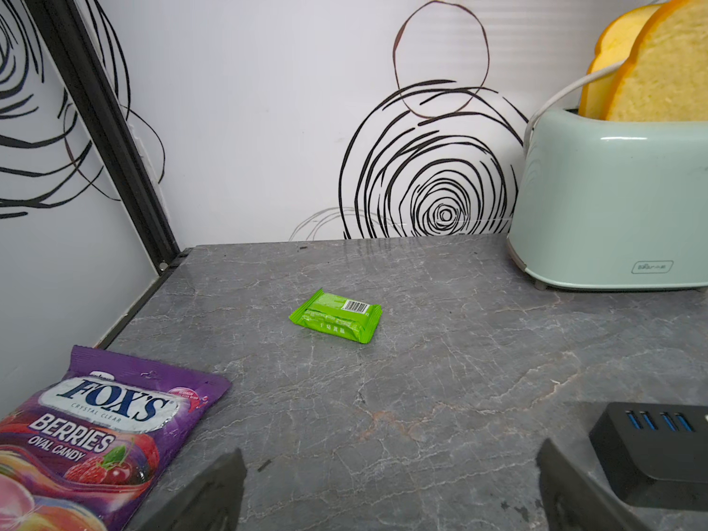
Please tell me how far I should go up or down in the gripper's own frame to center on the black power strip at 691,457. The up/down move of the end effector in its own frame that lines it up with the black power strip at 691,457 is 3.1 inches down.
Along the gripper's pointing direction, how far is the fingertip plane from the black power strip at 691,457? In the pointing direction, the distance still to close between the jaws and the black power strip at 691,457 is 2.4 inches.
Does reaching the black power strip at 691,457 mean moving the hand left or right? For alignment with the black power strip at 691,457, the direction of travel is right.
